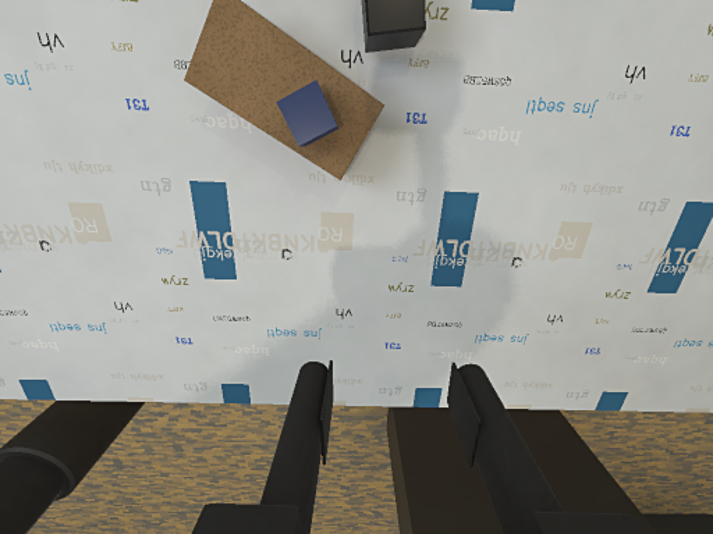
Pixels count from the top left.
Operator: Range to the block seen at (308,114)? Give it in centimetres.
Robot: 16.5 cm
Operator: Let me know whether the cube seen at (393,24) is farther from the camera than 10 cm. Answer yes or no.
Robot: yes
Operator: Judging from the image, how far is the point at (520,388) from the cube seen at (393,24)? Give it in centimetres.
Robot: 34.8 cm
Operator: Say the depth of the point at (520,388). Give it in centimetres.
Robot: 32.3 cm
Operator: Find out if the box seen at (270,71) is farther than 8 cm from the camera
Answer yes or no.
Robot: yes
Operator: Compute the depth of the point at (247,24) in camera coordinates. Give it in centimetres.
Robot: 16.9 cm
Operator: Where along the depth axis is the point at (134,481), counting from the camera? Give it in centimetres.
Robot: 174.0 cm
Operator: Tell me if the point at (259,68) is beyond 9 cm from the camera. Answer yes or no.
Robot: yes
